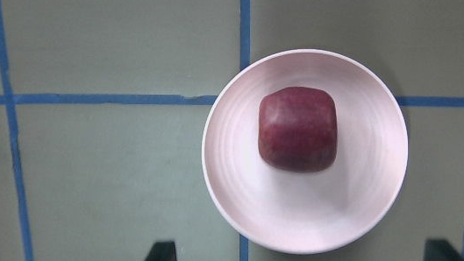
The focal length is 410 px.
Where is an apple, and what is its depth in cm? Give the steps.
Pixel: (298, 130)
Endpoints: (297, 87), (297, 172)
Apparent span = 172 - 87 = 85 px
True span ≈ 7.3 cm
Distance from the camera = focal length · true span / apparent span = 410 · 7.3 / 85 = 35.2 cm
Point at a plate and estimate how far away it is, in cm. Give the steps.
Pixel: (290, 212)
Endpoints: (202, 151), (407, 151)
Apparent span = 407 - 202 = 205 px
True span ≈ 19.7 cm
Distance from the camera = focal length · true span / apparent span = 410 · 19.7 / 205 = 39.4 cm
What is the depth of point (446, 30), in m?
0.39
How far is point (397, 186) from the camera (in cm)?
40.0
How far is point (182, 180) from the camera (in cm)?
43.4
